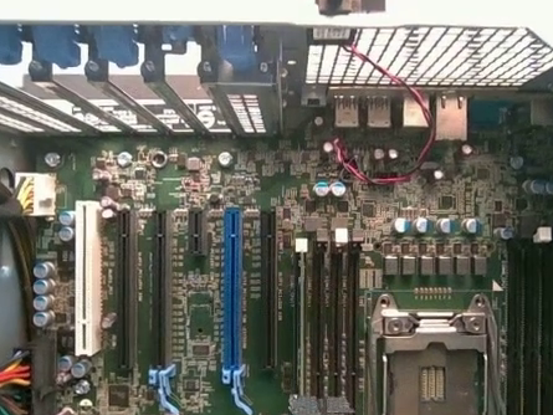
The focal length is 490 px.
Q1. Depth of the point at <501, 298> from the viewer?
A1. about 11.0 in

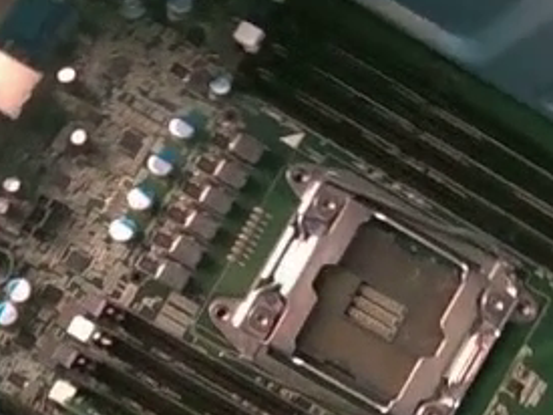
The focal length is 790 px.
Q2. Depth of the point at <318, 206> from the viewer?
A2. about 11.1 in

